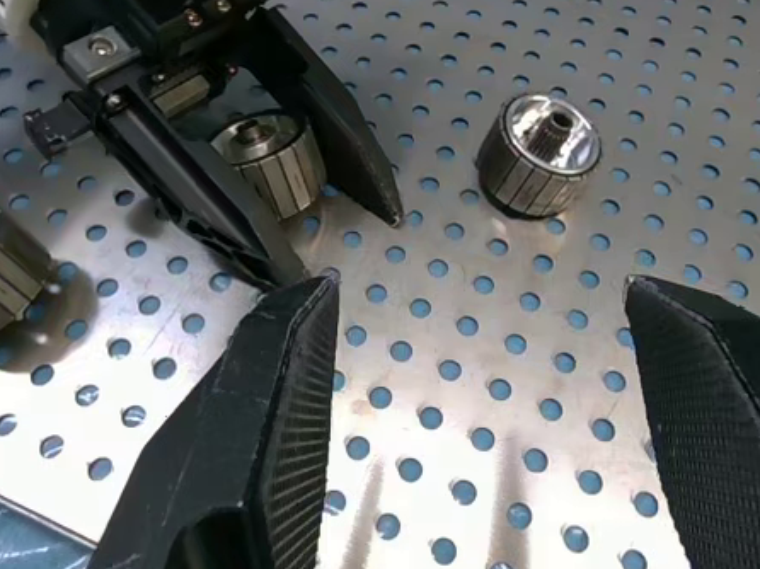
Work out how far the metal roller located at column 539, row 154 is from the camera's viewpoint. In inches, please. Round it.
9
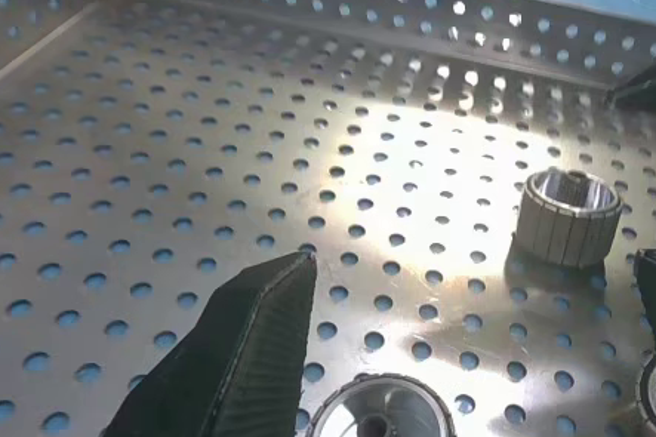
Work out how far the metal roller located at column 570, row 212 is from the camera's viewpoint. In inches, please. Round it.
8
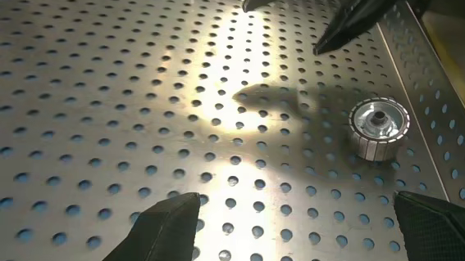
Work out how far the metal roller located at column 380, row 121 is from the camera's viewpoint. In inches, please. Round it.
8
